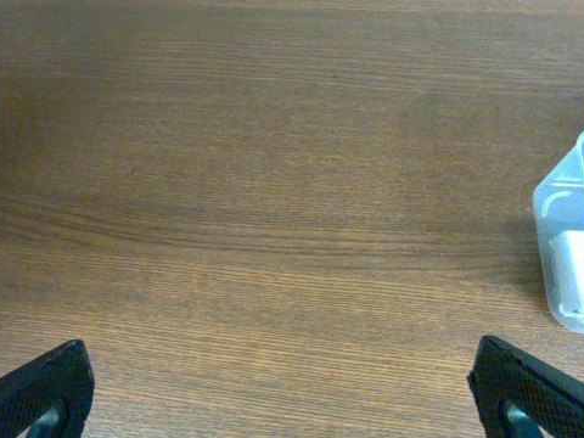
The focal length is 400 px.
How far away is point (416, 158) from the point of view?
0.333 metres

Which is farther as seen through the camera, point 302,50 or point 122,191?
point 302,50

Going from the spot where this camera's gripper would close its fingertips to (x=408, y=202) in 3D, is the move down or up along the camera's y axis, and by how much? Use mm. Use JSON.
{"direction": "up", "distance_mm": 47}

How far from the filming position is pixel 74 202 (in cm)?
33.3

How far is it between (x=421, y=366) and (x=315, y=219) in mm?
130

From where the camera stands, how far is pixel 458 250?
0.977ft

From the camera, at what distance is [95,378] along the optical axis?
27.2cm

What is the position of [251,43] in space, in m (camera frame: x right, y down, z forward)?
(-0.042, -0.180, 0.404)

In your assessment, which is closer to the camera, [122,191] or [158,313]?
[158,313]

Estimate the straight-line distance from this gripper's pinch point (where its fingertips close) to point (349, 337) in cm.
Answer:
19.1

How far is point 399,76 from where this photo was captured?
0.373 metres

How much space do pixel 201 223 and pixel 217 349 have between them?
10.0 centimetres

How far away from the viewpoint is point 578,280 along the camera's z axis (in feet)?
0.824

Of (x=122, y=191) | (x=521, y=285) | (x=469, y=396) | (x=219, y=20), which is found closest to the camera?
(x=469, y=396)

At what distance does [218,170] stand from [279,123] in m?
0.071

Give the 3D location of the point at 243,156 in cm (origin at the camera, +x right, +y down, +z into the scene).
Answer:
(-4.2, -5.4, 34.3)

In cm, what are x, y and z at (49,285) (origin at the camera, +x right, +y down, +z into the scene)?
(-18.9, 5.2, 30.3)

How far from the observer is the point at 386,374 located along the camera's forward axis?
264mm

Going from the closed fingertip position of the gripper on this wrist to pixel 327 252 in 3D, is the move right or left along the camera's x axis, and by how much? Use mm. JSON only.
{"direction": "right", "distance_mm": 30}

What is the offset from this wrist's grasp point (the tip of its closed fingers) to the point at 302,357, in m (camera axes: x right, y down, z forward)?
(0.010, 0.061, 0.176)

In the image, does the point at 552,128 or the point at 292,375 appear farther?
the point at 552,128

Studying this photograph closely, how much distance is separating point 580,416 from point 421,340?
22.0 cm

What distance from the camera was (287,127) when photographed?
0.355 meters

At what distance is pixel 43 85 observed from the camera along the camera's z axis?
0.395m

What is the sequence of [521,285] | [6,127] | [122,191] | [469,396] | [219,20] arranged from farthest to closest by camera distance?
[219,20]
[6,127]
[122,191]
[521,285]
[469,396]

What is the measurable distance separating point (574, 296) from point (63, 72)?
0.485m

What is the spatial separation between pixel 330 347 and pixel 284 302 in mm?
45
